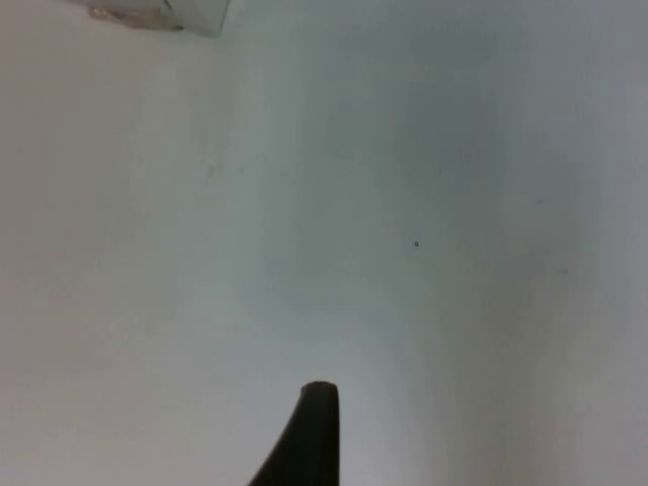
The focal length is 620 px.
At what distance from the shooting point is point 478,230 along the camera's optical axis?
1.009ft

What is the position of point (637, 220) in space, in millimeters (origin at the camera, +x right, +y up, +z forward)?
(152, 20, 301)

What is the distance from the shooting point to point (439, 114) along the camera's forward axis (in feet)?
1.026

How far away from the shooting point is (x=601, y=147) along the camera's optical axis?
1.000 ft

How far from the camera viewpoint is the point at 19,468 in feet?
1.050

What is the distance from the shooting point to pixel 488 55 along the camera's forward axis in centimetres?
31.2

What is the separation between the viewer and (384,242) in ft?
1.021

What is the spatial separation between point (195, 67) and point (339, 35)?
0.077m

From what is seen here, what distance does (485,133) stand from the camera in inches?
12.21

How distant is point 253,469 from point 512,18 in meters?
0.261

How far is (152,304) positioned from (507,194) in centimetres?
18.8

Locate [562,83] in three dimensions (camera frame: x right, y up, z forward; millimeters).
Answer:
(119, 88, 308)

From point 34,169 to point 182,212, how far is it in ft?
0.272

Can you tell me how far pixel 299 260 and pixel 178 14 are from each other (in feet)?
0.444

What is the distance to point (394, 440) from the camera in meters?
0.305

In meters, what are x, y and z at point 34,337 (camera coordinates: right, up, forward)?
(-0.149, -0.040, 0.324)

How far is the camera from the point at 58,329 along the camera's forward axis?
32.3 cm

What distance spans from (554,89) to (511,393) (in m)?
0.151
